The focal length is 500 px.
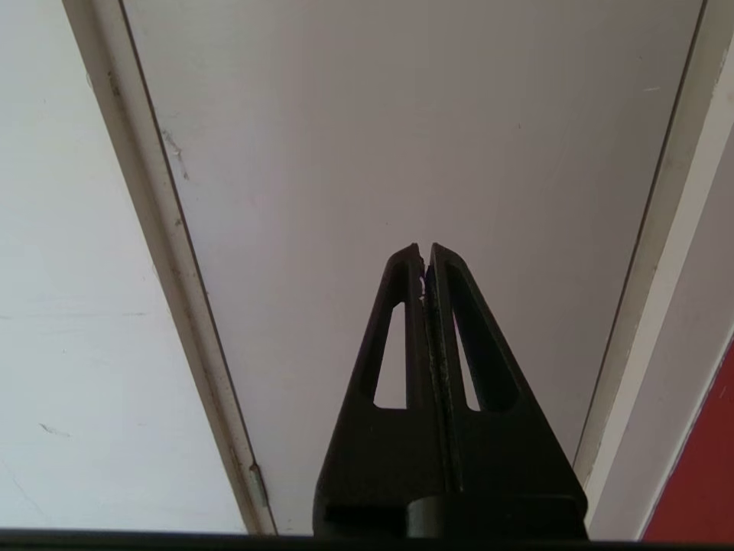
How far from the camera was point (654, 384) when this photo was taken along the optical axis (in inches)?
24.85

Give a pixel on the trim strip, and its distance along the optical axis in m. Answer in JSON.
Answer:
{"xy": [173, 253], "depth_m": 0.597}

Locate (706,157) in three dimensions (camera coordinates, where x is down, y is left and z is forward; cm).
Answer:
(-11.9, -34.2, 48.8)

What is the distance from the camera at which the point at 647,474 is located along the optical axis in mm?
728

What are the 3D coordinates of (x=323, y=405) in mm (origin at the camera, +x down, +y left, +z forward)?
(191, 64, 731)

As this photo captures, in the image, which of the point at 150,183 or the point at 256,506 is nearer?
the point at 150,183

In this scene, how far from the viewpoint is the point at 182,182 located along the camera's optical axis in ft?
1.786

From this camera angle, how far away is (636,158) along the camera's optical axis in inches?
20.20

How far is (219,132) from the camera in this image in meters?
0.513

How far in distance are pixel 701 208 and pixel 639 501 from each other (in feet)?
1.677

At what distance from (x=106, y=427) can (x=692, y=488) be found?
0.836 meters

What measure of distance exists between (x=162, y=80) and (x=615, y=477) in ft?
2.627

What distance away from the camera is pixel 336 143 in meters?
0.516

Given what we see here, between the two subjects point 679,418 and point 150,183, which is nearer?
point 150,183

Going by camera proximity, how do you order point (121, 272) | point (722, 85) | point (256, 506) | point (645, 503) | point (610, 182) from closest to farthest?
point (722, 85) < point (610, 182) < point (121, 272) < point (645, 503) < point (256, 506)

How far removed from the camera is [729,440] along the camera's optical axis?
1.929ft

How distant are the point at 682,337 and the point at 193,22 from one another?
633 millimetres

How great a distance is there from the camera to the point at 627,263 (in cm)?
58.3
